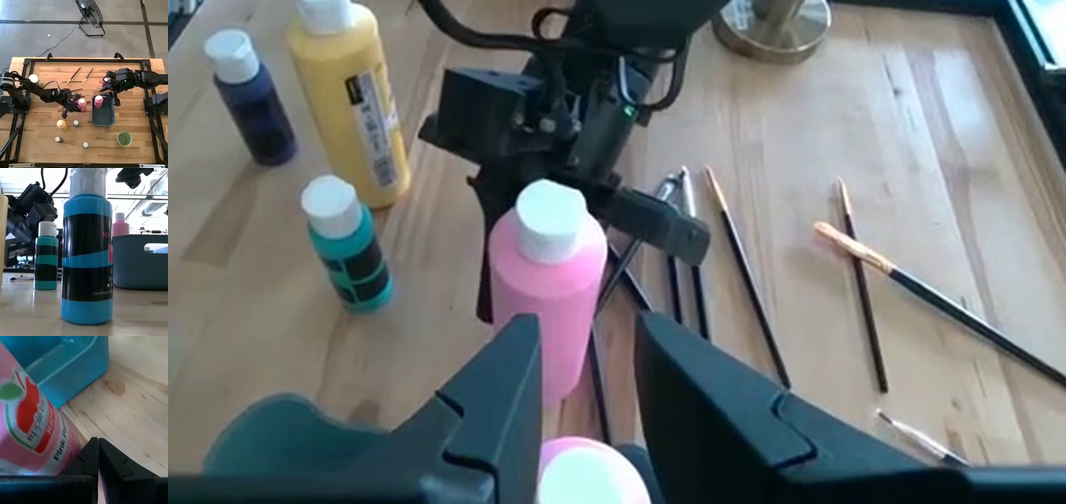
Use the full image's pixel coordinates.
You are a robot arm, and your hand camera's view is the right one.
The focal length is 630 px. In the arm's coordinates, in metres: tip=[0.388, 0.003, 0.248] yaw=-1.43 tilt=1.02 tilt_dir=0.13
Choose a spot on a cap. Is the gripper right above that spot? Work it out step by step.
Cap: pixel (588, 499)
Spot straight below the gripper: (574, 482)
Error right in the image ≈ 0.004 m
Error up in the image ≈ -0.005 m
Image right, in the arm's axes = (cos(yaw), sin(yaw)) = (cos(-1.43), sin(-1.43)) = (0.140, -0.990)
Image up, in the arm's axes = (-sin(yaw), cos(yaw)) = (0.990, 0.140)
Move = error right × image right + error up × image up = 0.004 × (0.140, -0.990) + (-0.005) × (0.990, 0.140) = (-0.004, -0.005) m
New position = tip + move = (0.388, 0.003) + (-0.004, -0.005) = (0.384, -0.002) m
Length of the move = √((-0.004)² + (-0.005)²) = 0.006 m
Lined up (within 0.02 m)? 0.006 < 0.02, so yes
